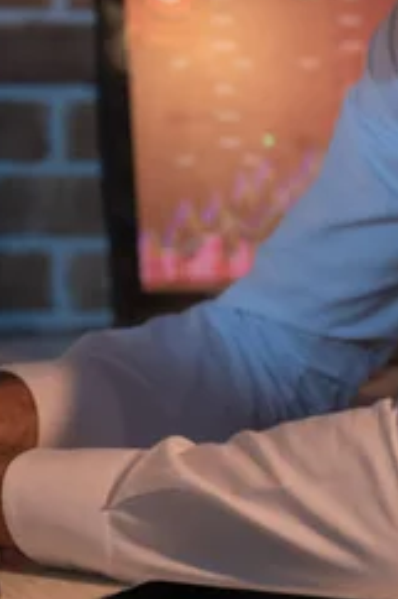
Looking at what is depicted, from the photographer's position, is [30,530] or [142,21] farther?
[142,21]

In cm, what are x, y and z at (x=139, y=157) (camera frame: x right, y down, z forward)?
(-6, -15, 194)

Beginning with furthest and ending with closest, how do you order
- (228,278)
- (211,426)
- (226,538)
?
(228,278) → (211,426) → (226,538)

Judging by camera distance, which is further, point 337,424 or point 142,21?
point 142,21

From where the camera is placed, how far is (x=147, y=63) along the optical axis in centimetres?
194

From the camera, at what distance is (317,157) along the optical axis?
1.96 meters

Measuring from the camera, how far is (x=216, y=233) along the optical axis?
1937mm

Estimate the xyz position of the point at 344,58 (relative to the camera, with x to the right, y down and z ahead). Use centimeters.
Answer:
(16, -26, 196)

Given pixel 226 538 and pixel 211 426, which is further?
pixel 211 426

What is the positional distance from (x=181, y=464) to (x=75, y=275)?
98 centimetres

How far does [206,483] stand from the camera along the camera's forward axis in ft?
3.57

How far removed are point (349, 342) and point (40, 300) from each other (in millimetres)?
492

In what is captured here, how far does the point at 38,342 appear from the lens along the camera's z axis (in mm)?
1983

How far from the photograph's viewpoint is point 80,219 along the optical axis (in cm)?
207

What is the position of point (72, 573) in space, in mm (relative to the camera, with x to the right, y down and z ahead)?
(-79, 170, 1153)

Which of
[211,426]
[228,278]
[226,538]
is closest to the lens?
[226,538]

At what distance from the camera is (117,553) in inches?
43.8

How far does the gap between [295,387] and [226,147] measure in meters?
0.37

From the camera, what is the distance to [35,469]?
1.18 meters

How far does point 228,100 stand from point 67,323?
33 centimetres

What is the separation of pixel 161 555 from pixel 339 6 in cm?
100

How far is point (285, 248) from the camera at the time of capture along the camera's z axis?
1.68 metres

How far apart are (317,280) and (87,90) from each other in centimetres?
50
